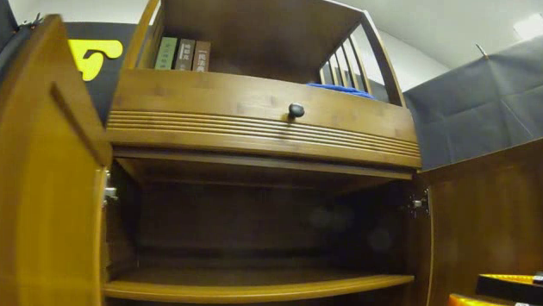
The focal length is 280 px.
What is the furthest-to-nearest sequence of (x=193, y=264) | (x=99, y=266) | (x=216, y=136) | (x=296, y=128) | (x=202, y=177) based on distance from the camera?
(x=193, y=264)
(x=202, y=177)
(x=296, y=128)
(x=216, y=136)
(x=99, y=266)

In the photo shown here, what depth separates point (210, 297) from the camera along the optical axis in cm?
31.3

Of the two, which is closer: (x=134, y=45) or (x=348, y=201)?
(x=134, y=45)

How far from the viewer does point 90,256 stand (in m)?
0.236

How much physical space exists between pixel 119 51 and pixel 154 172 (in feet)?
2.276

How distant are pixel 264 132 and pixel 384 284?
0.356 metres

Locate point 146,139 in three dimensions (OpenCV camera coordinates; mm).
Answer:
(-173, -26, 359)

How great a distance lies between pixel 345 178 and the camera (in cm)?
52.3

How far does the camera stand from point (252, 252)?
0.685 metres

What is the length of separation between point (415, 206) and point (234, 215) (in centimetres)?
44.3

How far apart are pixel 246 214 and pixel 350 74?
54.9cm

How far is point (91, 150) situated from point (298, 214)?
59.1 cm

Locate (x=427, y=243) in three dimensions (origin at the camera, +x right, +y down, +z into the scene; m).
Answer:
(0.300, 0.177, 0.435)

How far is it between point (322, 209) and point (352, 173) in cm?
32.3

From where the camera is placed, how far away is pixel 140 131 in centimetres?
36.1

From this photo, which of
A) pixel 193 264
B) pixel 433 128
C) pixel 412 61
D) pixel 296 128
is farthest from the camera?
pixel 412 61

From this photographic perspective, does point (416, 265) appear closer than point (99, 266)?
No

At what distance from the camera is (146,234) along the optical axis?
2.063 feet

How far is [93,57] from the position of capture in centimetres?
81.6

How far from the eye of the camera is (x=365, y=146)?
468 mm

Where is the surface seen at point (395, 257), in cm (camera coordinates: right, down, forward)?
(27.3, 23.9, 51.0)

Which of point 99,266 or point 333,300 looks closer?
point 99,266

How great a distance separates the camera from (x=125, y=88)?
382 mm
